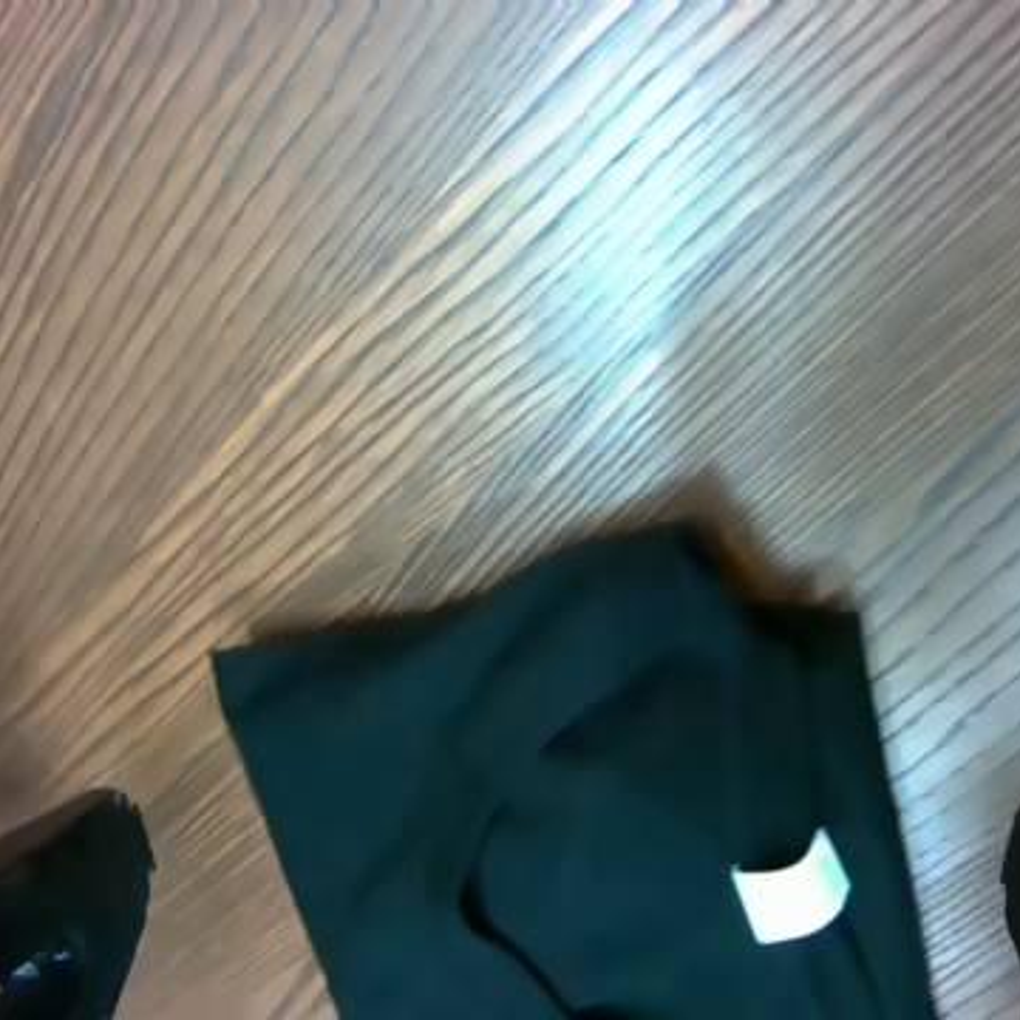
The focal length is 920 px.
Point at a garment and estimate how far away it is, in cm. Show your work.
Position in the image: (559, 794)
Endpoints: (288, 875), (882, 754)
Size in the image = √((882 - 288)² + (875 - 754)²) = 606 px
Physical size ≈ 21.4 cm
Depth = focal length × physical size / size in the image = 920 × 21.4 / 606 = 32.5 cm
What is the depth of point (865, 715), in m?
0.294
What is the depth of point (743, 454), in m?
0.283
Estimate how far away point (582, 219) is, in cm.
27.4
